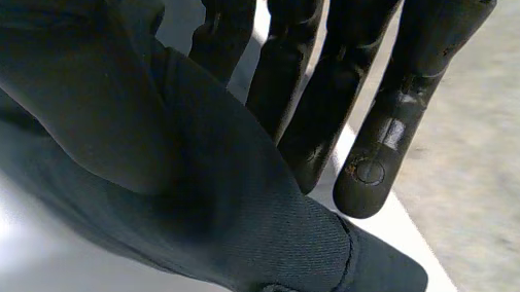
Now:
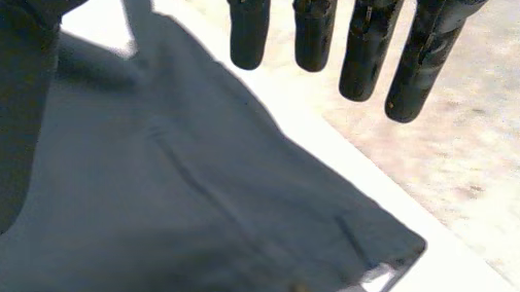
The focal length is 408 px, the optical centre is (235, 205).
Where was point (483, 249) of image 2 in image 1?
[409, 203]
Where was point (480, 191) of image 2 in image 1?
[420, 153]
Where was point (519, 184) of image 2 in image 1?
[453, 154]
